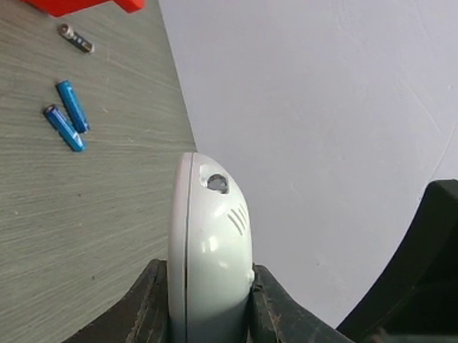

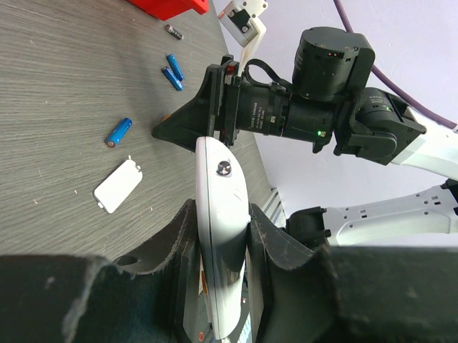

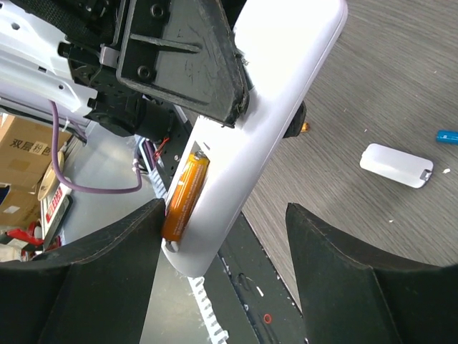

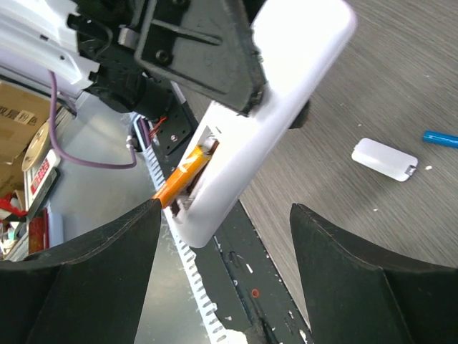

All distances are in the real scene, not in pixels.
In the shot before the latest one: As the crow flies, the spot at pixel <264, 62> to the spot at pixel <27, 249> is 35 in.
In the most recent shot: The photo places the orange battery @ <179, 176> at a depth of 6 in.
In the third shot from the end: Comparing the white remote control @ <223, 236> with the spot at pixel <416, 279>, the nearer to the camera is the spot at pixel <416, 279>.
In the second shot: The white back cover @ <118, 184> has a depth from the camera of 11 in.
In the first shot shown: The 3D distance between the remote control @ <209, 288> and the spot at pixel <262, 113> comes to 25 in.
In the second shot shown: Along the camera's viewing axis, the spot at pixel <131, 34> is 14 in out.
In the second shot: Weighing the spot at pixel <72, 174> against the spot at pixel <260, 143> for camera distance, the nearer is the spot at pixel <72, 174>.
